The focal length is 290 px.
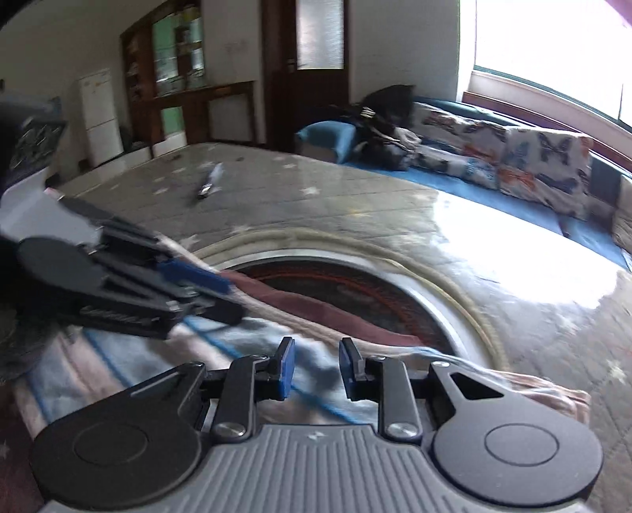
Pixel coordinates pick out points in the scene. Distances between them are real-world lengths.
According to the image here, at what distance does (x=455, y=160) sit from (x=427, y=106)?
43.2cm

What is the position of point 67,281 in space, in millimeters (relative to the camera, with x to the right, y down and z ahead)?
(-106, 4, 91)

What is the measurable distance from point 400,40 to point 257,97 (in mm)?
1393

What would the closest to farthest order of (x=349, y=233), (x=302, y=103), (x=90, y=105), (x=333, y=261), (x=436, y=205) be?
1. (x=333, y=261)
2. (x=349, y=233)
3. (x=436, y=205)
4. (x=302, y=103)
5. (x=90, y=105)

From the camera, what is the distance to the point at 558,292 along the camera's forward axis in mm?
218

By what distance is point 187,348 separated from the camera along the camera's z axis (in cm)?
17.7

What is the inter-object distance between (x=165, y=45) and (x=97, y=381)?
507.8 cm

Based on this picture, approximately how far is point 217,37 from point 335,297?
314.5cm

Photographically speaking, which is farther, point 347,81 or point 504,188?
point 347,81

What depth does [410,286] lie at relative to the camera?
0.233 meters

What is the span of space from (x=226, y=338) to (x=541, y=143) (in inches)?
69.15

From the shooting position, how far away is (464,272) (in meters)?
0.242

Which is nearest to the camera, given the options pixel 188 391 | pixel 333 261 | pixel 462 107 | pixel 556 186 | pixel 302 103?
pixel 188 391

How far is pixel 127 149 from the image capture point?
361.3 cm

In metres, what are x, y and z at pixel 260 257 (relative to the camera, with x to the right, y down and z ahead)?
(-0.051, -0.014, 0.263)

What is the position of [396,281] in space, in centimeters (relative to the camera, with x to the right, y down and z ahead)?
(6.6, 0.6, 23.7)

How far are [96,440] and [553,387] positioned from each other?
0.233m

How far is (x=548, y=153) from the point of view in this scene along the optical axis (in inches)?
43.93

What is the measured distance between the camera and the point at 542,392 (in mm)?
138

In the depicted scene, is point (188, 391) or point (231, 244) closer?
point (188, 391)

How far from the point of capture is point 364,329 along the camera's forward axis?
0.614 ft

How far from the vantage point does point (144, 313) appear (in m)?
0.115

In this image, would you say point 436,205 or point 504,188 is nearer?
point 436,205
